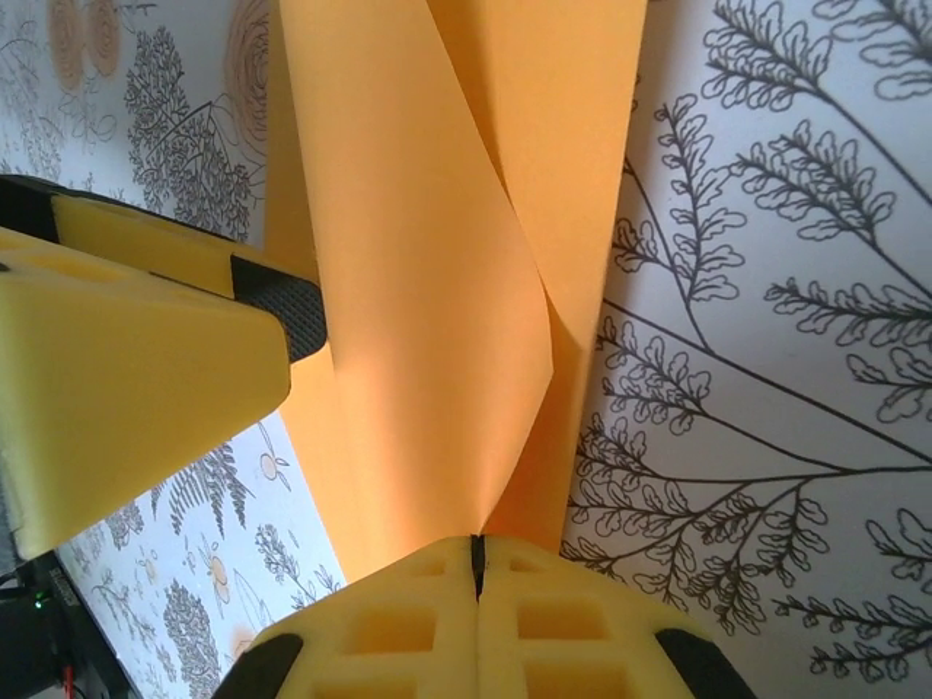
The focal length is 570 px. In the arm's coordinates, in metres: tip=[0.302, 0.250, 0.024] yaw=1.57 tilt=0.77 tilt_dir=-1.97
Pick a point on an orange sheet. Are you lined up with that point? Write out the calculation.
Orange sheet: pixel (463, 124)
Where the gripper would land if lowered straight down: (523, 537)
Gap right in the picture: about -0.005 m
Gap up in the picture: about 0.071 m
Picture right, in the arm's axes = (cos(yaw), sin(yaw)) = (cos(1.57), sin(1.57)) = (0.001, 1.000)
Picture up, in the arm's axes = (-sin(yaw), cos(yaw)) = (-1.000, 0.001)
Move = gap right * picture right + gap up * picture up = -0.005 * (0.001, 1.000) + 0.071 * (-1.000, 0.001) = (-0.071, -0.005) m
Goal = tip + move = (0.302, 0.250) + (-0.071, -0.005) = (0.231, 0.245) m
Length of the move = sqrt((-0.071)^2 + (-0.005)^2) = 0.071 m
Lined up (within 0.02 m)? 0.071 >= 0.02, so no
